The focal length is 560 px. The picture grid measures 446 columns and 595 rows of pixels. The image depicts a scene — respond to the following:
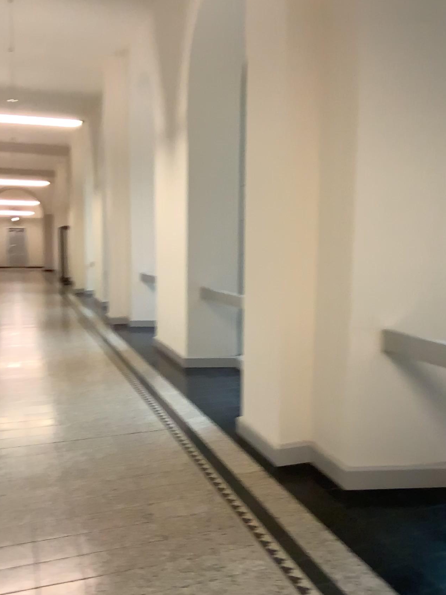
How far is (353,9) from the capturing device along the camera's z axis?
322cm

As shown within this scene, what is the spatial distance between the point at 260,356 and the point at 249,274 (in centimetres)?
62

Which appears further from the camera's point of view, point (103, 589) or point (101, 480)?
point (101, 480)

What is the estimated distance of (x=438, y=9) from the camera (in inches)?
123

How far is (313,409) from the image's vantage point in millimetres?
3719

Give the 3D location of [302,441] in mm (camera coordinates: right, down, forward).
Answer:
(532, 956, 3727)

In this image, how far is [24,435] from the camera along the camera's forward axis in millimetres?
4167

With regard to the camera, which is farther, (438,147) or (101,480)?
(101,480)

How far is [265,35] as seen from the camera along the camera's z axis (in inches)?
148

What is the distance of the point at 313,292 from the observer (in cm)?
363

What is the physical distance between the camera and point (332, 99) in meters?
3.45

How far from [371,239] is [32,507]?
241cm

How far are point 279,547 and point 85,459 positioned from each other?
5.23ft

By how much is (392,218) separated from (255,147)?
3.85 ft

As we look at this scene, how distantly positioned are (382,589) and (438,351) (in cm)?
115

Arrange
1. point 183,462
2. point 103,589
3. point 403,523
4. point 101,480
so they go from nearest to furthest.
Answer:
point 103,589 < point 403,523 < point 101,480 < point 183,462

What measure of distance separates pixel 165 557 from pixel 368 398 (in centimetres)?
147

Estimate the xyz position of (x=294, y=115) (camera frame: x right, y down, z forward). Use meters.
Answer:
(0.45, -1.13, 3.49)

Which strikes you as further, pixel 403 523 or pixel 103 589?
pixel 403 523

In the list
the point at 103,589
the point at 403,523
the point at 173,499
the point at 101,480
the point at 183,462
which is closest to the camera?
the point at 103,589

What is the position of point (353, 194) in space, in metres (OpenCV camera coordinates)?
(0.75, -0.59, 3.24)

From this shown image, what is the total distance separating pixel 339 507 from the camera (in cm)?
307

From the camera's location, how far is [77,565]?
2.52 m
